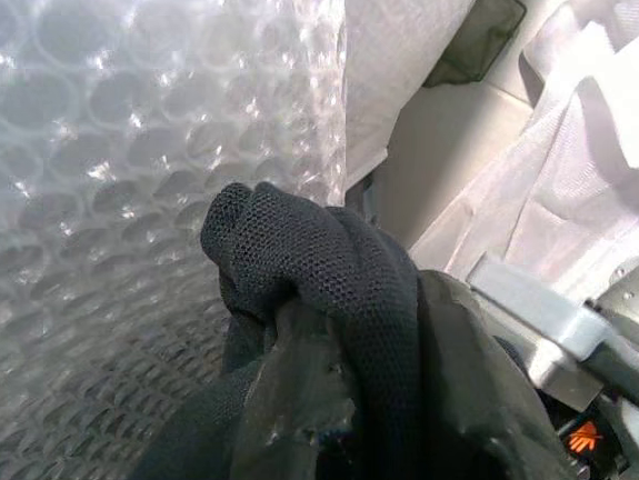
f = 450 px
Point column 10, row 226 and point column 633, row 18: how much farther off is the second one (millimetres)? 279
I need to know which of point column 193, row 203 and point column 418, row 377 is farther from the camera. point column 193, row 203
camera to point column 178, row 382 distance pls
I need it in millimetres. 167
depth from camera for point column 486, row 367
I need it in millimetres. 62
what depth is point column 481, row 116 at
I need it in millimetres. 494
